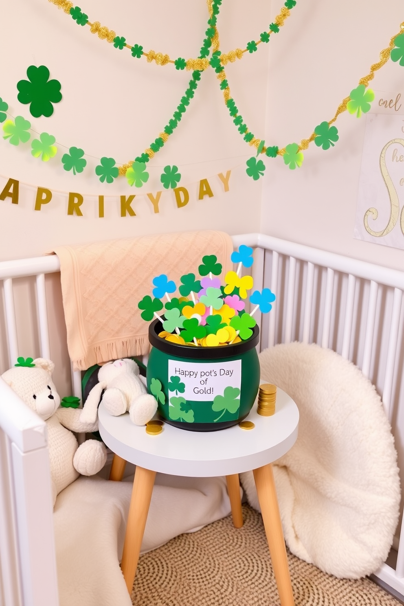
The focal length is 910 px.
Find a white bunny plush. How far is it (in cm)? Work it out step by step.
Location: (120, 392)
Edges: (94, 386), (156, 402)
Apparent size = sqrt((156 - 94)**2 + (402 - 386)**2) = 64 px
Physical size ~ 15.7 cm
Distance = focal length * physical size / apparent size = 910 * 15.7 / 64 = 223.2 cm
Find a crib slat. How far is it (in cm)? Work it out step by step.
Location: (370, 327)
Edges: (366, 377), (372, 280)
Apparent size = sqrt((372 - 366)**2 + (377 - 280)**2) = 97 px
Physical size ~ 24.0 cm
Distance = focal length * physical size / apparent size = 910 * 24.0 / 97 = 225.2 cm
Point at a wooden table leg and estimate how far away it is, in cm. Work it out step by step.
Location: (136, 522)
Edges: (129, 593), (145, 469)
Apparent size = sqrt((145 - 129)**2 + (593 - 469)**2) = 125 px
Physical size ~ 29.0 cm
Distance = focal length * physical size / apparent size = 910 * 29.0 / 125 = 211.1 cm
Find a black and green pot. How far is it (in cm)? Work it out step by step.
Location: (202, 381)
Edges: (146, 374), (257, 388)
Apparent size = sqrt((257 - 146)**2 + (388 - 374)**2) = 112 px
Physical size ~ 24.6 cm
Distance = focal length * physical size / apparent size = 910 * 24.6 / 112 = 199.9 cm
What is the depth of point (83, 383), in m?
2.35
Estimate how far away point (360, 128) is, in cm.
225.1
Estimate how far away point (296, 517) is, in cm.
236.7
